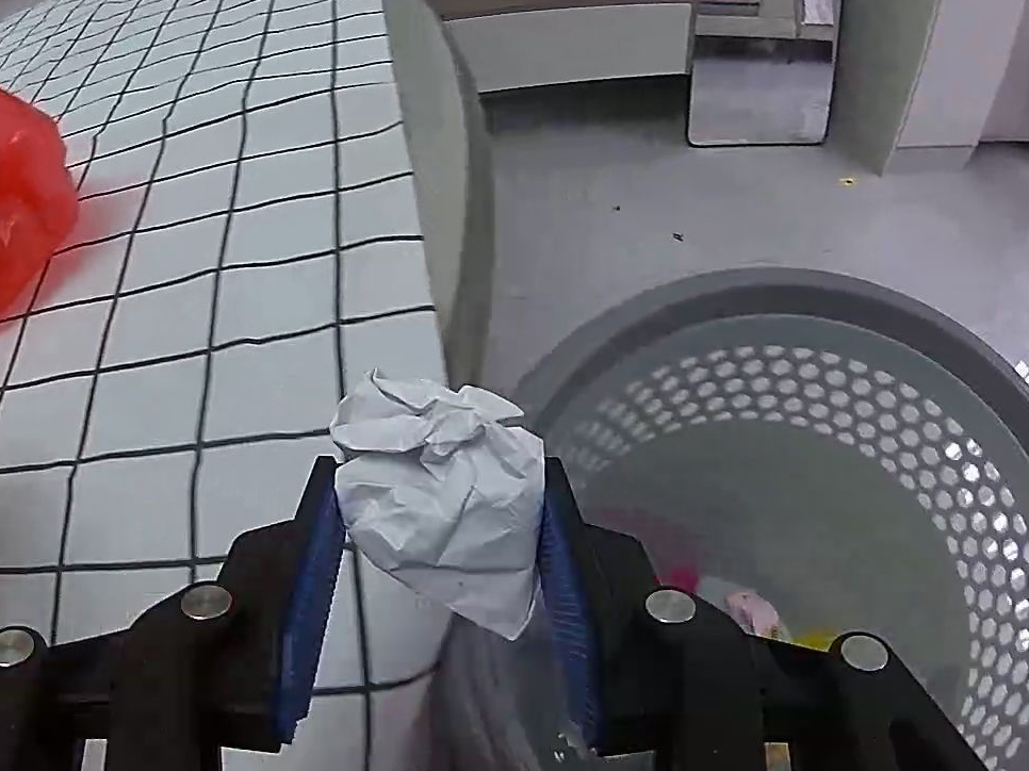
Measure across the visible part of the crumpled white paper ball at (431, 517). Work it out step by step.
Real size ~ 3.8 cm
Edges: (425, 598), (443, 385)
Size in the image = sqrt((443 - 425)**2 + (598 - 385)**2) = 214 px
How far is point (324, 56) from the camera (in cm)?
35.3
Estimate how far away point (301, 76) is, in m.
0.34
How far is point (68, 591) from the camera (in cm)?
16.1
